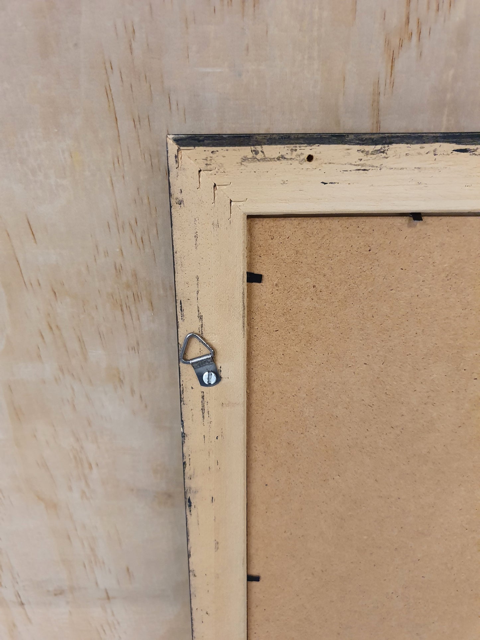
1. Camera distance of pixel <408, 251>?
About 9.7 in.
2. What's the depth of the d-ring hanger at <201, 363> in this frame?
About 9.7 in.
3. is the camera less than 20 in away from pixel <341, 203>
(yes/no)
Yes.
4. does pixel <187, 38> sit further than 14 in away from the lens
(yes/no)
No.
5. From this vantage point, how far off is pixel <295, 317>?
About 10.0 in.
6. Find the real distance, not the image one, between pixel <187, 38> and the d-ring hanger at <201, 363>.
About 6.8 in.
